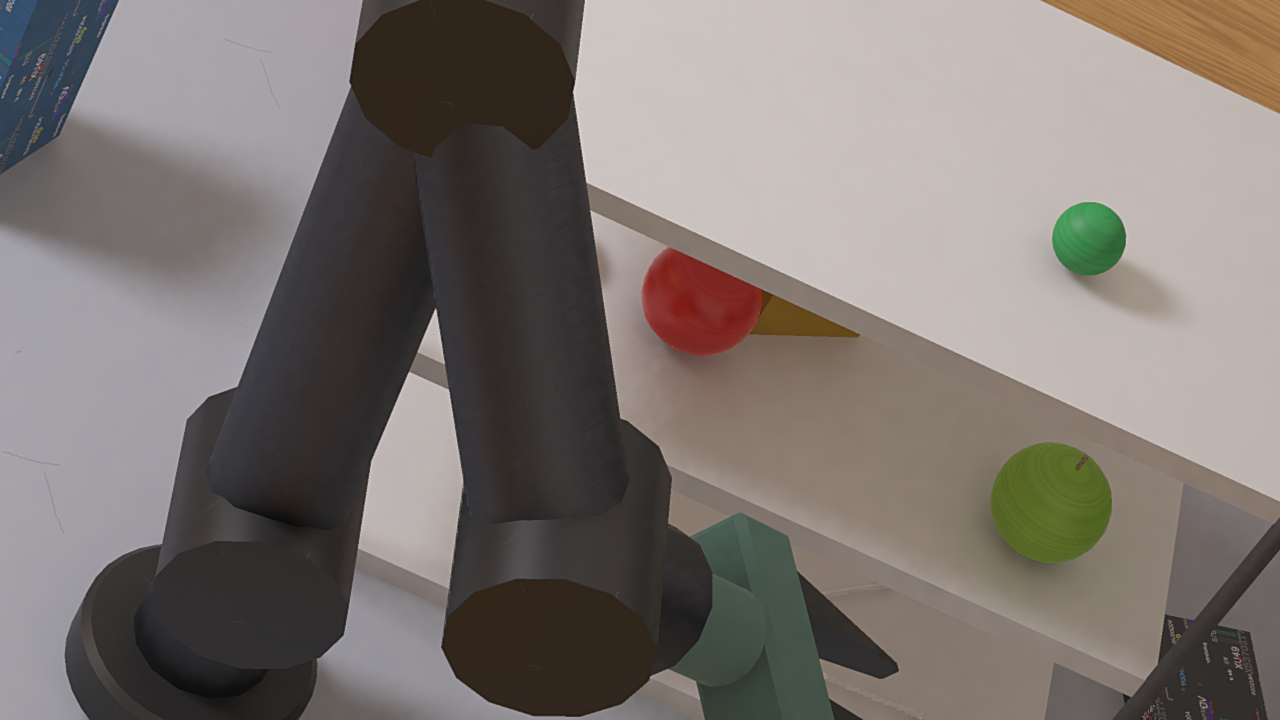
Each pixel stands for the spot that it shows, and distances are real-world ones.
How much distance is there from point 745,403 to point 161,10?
1.536 feet

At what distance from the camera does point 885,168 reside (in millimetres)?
2037

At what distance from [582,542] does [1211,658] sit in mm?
665

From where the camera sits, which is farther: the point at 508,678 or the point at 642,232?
the point at 642,232

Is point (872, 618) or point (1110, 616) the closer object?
point (1110, 616)

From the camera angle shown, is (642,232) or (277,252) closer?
(642,232)

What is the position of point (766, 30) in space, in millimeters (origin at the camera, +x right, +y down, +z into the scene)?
(63, -164, 2069)

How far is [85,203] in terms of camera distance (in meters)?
2.244

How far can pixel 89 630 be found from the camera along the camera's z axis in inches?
79.35

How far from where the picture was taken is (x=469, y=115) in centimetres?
170.9

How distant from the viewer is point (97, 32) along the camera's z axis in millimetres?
2201

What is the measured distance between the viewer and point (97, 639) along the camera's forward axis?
6.603ft

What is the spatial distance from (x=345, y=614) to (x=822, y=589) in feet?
1.296

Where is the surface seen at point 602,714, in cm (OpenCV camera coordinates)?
(-1.9, 18.4, 215.8)

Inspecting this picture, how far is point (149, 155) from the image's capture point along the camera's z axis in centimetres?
228.7

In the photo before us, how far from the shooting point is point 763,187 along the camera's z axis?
1.993 m

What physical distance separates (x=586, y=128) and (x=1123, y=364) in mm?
286
